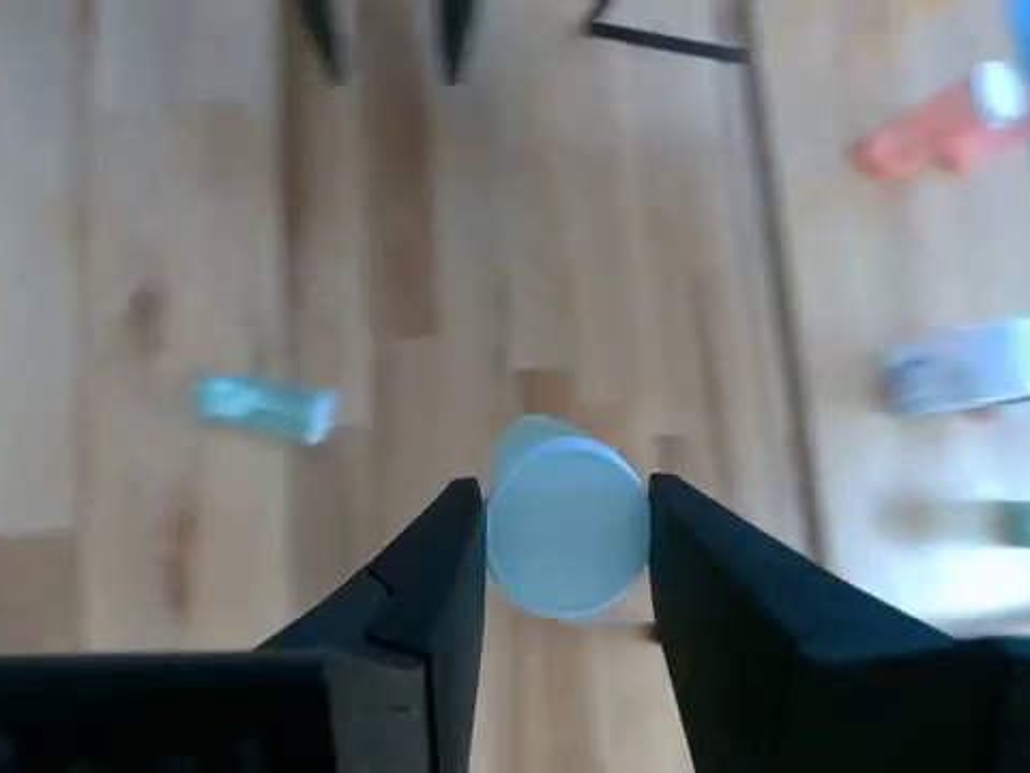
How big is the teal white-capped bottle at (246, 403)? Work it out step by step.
Real size: about 6.6 cm
Edges: (196, 394), (333, 420)
Apparent size = sqrt((333 - 196)^2 + (420 - 394)^2) = 139 px
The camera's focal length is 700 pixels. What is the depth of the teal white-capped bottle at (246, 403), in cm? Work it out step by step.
Depth = focal length * real size / apparent size = 700 * 6.6 / 139 = 33.2 cm
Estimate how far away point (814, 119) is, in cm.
32.8
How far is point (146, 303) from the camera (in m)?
0.341
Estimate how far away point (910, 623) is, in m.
0.063
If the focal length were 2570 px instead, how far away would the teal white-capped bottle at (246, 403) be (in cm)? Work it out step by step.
Depth = focal length * real size / apparent size = 2570 * 6.6 / 139 = 122.0 cm
